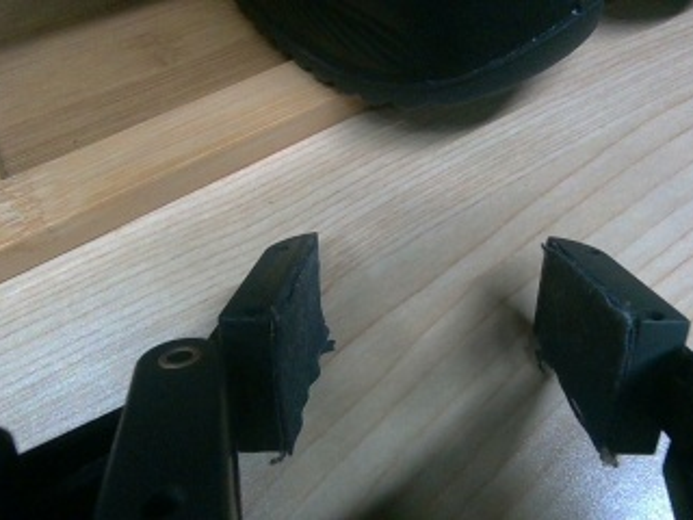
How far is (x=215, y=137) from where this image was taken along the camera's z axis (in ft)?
0.415

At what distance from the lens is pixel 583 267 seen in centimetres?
7.6

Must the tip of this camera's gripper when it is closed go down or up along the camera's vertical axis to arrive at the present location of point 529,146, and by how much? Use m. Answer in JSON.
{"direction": "up", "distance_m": 0.041}

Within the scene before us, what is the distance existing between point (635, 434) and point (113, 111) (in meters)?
0.149

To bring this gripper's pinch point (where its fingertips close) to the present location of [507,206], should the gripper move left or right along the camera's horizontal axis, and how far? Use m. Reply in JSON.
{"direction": "right", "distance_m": 0.024}

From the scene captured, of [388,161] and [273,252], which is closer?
[273,252]

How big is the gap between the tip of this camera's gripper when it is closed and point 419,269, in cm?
0.6

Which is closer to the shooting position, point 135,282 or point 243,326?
point 243,326

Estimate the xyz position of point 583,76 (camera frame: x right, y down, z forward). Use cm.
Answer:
(7.6, -5.9, 14.4)

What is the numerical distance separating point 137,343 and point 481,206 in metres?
0.091

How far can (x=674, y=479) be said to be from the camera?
0.061 m

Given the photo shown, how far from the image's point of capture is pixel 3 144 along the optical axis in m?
0.135

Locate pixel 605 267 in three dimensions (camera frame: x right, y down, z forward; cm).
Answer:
(4.4, 0.1, 7.6)

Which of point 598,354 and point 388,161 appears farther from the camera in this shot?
point 388,161

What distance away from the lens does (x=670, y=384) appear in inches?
2.52

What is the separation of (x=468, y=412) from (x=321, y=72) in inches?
3.72

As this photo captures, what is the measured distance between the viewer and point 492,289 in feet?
0.365

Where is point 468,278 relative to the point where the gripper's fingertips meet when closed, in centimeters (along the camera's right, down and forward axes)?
(1.0, -0.3, 0.1)

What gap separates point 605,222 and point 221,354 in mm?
102

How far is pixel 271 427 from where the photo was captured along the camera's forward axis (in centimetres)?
7.1

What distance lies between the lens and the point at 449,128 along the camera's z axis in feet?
0.448

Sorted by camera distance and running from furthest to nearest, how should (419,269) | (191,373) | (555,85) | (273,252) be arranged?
(555,85), (419,269), (273,252), (191,373)

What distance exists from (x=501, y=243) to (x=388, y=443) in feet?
0.184

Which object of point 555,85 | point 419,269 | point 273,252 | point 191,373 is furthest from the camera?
point 555,85

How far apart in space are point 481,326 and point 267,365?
58mm

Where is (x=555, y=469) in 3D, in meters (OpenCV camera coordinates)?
(0.042, 0.042, 0.091)

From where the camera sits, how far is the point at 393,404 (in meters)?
0.100
